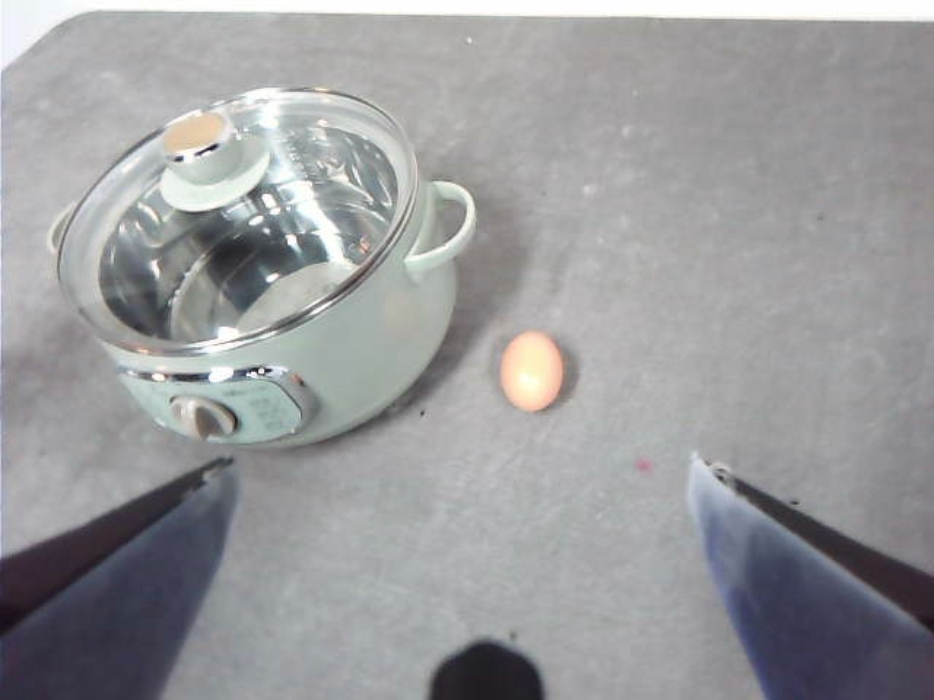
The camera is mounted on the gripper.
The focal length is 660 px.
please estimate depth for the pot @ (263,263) Approximately 0.520 metres
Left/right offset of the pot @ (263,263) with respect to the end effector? 0.169 metres left
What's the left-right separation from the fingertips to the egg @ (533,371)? 0.037 metres right
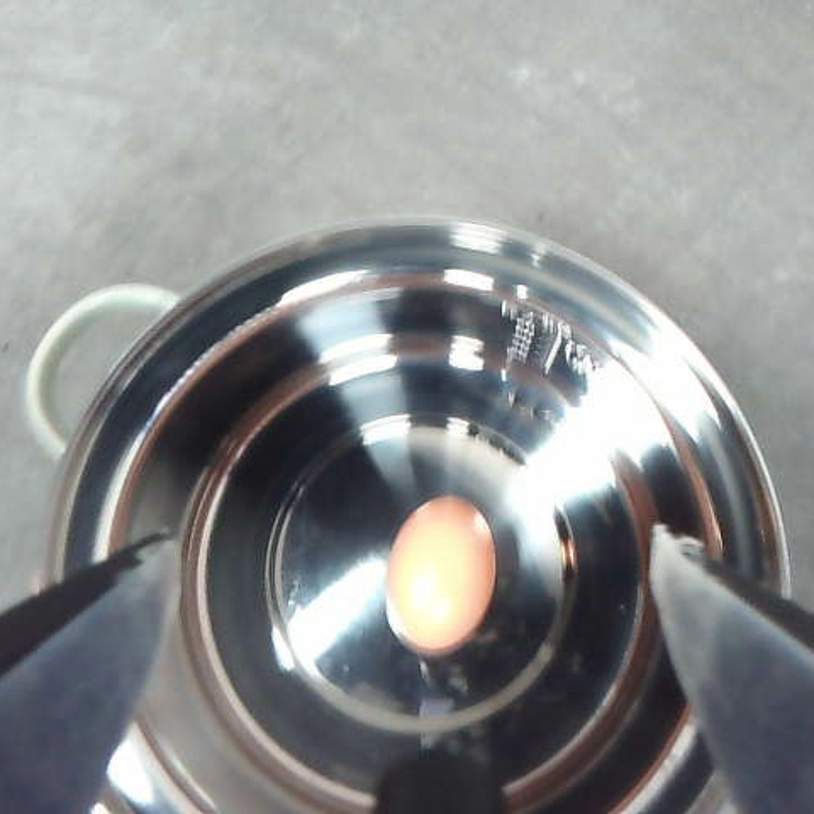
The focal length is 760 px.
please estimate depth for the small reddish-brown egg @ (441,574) Approximately 0.327 metres
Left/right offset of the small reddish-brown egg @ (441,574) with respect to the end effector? 0.005 metres right
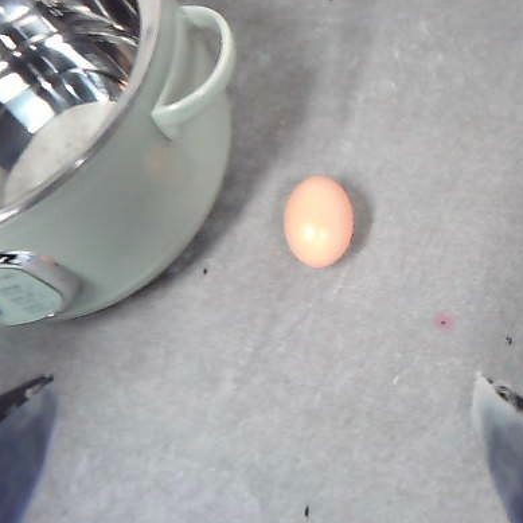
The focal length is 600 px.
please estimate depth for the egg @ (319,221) Approximately 0.358 metres
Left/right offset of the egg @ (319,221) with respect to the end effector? 0.024 metres right
